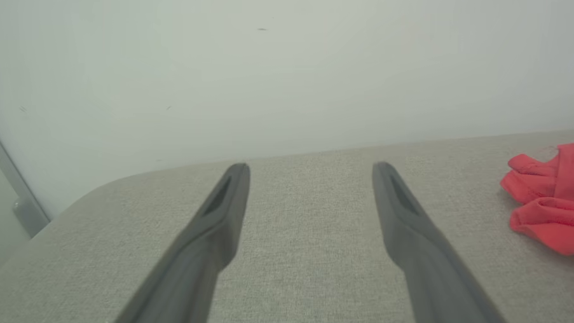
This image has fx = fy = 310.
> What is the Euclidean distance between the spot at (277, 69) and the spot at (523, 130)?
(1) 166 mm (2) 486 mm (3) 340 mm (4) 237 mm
2
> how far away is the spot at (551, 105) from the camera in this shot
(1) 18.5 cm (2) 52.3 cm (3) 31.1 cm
2
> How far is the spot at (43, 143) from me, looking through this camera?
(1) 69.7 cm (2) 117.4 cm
1
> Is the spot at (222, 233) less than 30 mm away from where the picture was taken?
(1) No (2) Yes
1
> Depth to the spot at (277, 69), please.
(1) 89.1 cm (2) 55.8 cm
2
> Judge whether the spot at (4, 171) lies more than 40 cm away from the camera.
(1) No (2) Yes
2
